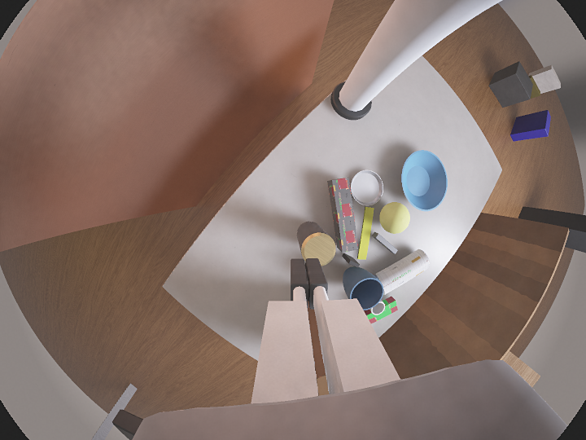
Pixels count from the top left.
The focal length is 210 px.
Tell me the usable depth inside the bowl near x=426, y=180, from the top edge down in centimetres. 3.2 centimeters
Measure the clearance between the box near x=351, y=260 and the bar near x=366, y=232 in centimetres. 1.2 centimeters
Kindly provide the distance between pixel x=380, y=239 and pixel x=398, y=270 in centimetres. 8.1 centimeters
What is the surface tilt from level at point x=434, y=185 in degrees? 43°
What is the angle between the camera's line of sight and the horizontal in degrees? 82°
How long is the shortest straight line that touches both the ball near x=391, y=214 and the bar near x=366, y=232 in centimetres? 1.5 centimeters
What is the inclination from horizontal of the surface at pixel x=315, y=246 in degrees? 0°
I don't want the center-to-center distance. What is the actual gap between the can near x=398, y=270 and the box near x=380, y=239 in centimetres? 2.1 centimeters
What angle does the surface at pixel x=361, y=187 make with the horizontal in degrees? 0°
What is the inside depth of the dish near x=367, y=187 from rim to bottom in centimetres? 0.9 centimeters
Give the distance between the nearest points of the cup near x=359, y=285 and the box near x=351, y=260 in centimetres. 0.5 centimeters
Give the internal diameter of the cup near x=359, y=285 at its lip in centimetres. 6.4 centimeters
